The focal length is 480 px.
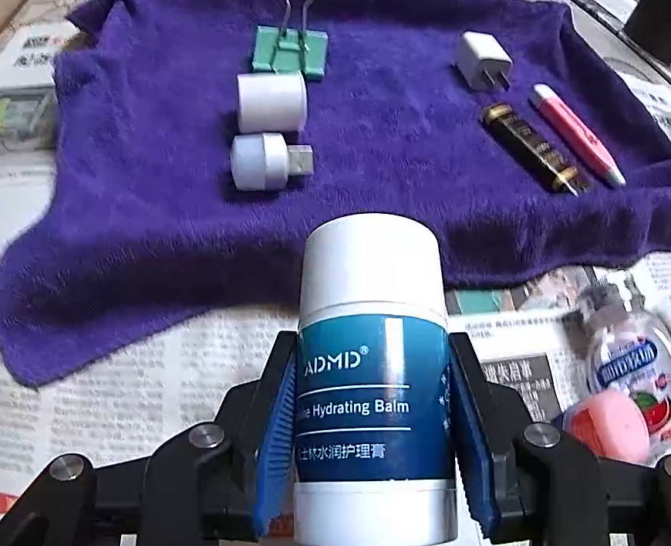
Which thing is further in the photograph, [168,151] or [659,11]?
[659,11]

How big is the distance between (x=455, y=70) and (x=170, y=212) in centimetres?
20.7

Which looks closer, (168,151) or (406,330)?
(406,330)

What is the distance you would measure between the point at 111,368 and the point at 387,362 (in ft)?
0.38

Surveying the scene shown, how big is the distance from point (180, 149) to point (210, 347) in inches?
3.90

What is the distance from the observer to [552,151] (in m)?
0.24

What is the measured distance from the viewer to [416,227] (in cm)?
10.9

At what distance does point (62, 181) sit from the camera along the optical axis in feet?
0.51

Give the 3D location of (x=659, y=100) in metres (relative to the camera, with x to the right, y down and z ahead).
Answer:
(0.299, -0.155, 0.344)

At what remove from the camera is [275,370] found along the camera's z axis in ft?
0.32

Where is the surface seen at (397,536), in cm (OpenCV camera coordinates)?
(1.1, 5.1, 8.0)

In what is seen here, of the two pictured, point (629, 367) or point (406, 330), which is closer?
point (406, 330)

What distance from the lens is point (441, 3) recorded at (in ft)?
0.97

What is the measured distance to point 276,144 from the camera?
19.2cm

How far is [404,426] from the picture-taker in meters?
0.09

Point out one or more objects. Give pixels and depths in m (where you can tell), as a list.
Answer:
- pink highlighter (577, 131): 0.254 m
- green binder clip (291, 46): 0.246 m
- white USB light (268, 158): 0.190 m
- purple towel (303, 230)
- white roll (272, 103): 0.205 m
- white charger (484, 62): 0.260 m

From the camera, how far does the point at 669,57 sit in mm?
382

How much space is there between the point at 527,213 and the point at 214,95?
0.557ft
